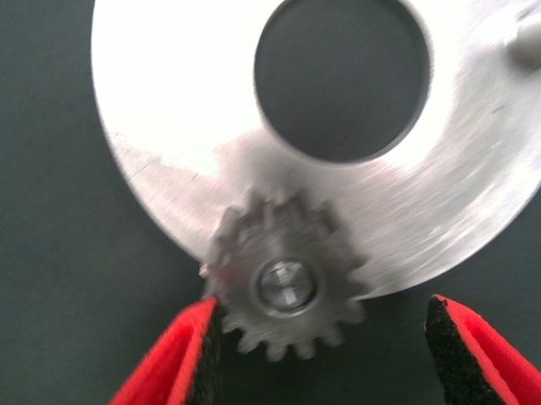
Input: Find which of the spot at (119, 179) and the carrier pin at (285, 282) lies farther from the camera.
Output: the spot at (119, 179)
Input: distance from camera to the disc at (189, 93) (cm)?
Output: 11.6 cm
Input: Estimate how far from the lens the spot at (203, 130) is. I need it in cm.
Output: 11.9 cm
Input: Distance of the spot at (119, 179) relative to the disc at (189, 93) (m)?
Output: 0.034 m
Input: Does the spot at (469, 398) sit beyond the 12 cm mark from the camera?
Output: no
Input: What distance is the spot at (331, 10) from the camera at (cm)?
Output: 11.7 cm
